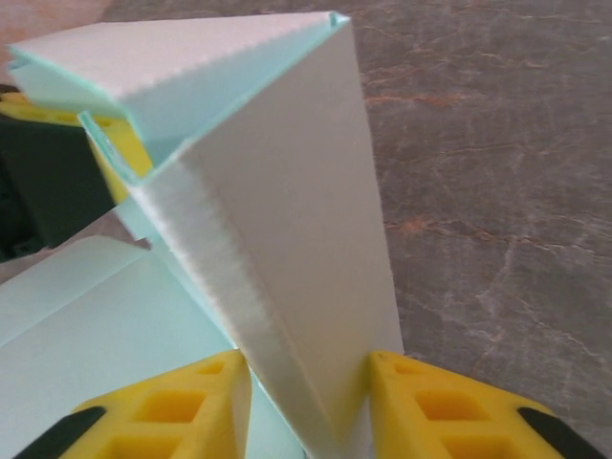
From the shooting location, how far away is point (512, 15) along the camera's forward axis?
0.277m

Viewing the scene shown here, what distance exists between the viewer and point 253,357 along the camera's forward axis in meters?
0.082

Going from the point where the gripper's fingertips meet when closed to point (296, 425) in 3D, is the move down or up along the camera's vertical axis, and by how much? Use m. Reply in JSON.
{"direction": "down", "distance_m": 0.018}

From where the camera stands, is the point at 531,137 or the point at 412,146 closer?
the point at 531,137

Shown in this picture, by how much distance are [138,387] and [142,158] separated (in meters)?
0.130

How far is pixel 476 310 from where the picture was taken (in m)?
0.223

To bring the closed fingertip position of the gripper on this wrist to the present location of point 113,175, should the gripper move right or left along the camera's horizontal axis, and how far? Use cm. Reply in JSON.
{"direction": "left", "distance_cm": 8.7}

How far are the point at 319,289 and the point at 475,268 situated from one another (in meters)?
0.176

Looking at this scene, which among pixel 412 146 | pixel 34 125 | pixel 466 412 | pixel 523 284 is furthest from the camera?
pixel 412 146

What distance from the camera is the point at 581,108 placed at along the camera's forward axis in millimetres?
237

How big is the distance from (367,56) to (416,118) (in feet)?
0.258

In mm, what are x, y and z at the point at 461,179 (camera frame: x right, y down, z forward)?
(103, -32, 252)

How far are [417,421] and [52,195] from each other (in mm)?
165

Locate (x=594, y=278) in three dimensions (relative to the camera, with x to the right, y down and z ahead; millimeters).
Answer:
(158, 29, 206)

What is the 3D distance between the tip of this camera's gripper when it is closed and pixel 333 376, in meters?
0.007

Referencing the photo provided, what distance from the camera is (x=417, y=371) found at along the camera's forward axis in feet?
0.255

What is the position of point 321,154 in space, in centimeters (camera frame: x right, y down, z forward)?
(0.3, -1.6, 8.1)

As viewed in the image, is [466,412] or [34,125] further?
[34,125]

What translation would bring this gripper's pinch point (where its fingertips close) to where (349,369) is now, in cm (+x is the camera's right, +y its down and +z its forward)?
(1.0, 0.4, 0.8)

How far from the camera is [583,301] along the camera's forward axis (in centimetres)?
20.4

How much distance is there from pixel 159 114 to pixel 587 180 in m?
0.247

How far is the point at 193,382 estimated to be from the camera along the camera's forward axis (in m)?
0.073

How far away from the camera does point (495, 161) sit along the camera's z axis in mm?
247

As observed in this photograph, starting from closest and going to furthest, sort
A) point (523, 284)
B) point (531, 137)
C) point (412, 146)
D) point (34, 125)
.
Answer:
point (34, 125)
point (523, 284)
point (531, 137)
point (412, 146)

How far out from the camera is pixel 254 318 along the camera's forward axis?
76mm

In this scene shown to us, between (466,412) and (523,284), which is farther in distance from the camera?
(523,284)
